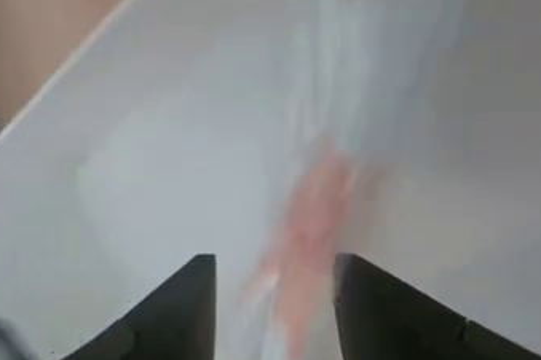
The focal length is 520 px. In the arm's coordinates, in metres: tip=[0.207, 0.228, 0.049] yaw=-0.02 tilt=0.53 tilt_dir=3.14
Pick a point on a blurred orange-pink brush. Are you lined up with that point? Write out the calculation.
Blurred orange-pink brush: at (305, 239)
Going straight down, the gripper lands at: (360, 197)
Gap right in the image: about -0.014 m
Gap up in the image: about -0.014 m
Image right, in the arm's axes = (cos(yaw), sin(yaw)) = (cos(-0.02), sin(-0.02)) = (1.000, -0.020)
Image up, in the arm's axes = (-sin(yaw), cos(yaw)) = (0.020, 1.000)
Move = gap right * image right + gap up * image up = -0.014 * (1.000, -0.020) + (-0.014) * (0.020, 1.000) = (-0.014, -0.014) m
Target = tip + move = (0.207, 0.228) + (-0.014, -0.014) = (0.193, 0.214) m
Distance to move = sqrt((-0.014)^2 + (-0.014)^2) = 0.01980 m
Lined up (within 0.02 m)? 0.01980 < 0.02, so yes
